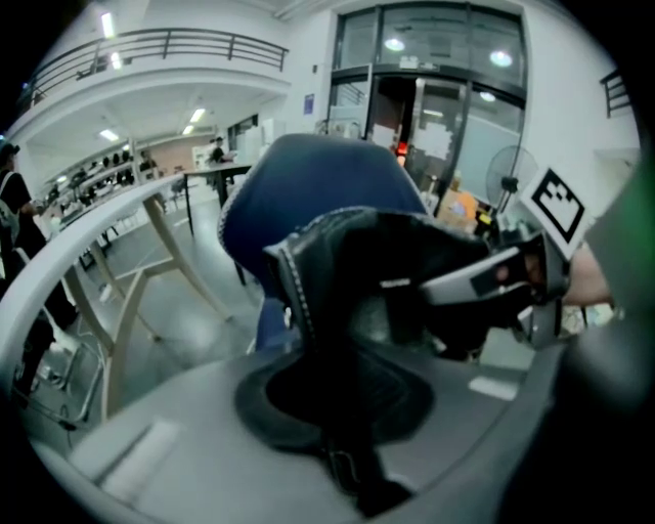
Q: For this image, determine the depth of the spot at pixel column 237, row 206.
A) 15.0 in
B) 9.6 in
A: B
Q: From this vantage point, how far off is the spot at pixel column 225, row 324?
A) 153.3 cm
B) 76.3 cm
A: B
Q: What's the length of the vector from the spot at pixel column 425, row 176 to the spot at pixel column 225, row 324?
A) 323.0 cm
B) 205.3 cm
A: A
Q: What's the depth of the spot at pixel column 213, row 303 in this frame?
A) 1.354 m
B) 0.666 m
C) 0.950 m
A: B
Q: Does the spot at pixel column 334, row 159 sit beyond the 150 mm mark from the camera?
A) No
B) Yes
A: B
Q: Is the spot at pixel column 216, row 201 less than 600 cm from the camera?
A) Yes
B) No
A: A
